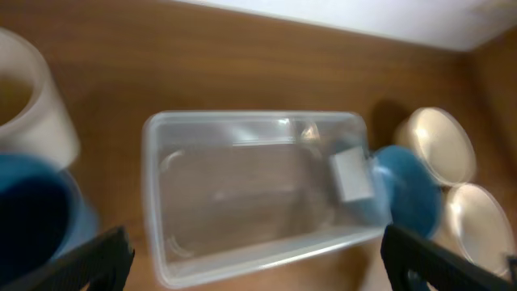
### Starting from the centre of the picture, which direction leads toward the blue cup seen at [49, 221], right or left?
Left.

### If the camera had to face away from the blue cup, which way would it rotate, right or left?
Right.

